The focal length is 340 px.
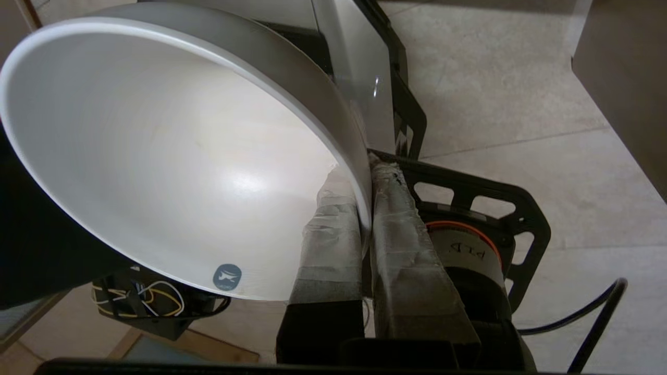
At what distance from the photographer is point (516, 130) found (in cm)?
75.0

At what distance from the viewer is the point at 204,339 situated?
195.9cm

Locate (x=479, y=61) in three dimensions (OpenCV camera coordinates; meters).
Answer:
(0.294, -0.263, 0.693)

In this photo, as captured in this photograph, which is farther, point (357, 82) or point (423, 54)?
point (423, 54)

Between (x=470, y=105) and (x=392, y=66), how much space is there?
31.2 centimetres

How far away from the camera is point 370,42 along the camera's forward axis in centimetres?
49.4

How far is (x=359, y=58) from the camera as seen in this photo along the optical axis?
508 mm

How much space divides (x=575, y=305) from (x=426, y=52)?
0.866 m

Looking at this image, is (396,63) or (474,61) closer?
(396,63)

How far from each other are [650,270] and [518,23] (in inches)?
28.73

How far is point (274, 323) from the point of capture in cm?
169.3

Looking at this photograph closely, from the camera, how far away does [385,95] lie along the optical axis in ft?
1.791

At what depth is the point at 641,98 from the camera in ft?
1.224

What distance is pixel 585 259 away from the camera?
2.922 ft

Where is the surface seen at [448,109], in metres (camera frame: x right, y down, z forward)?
(0.255, -0.181, 0.769)

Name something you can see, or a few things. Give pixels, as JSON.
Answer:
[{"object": "white bowl", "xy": [172, 157]}]

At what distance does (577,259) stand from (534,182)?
0.281 m

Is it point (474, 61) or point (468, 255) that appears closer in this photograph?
point (468, 255)
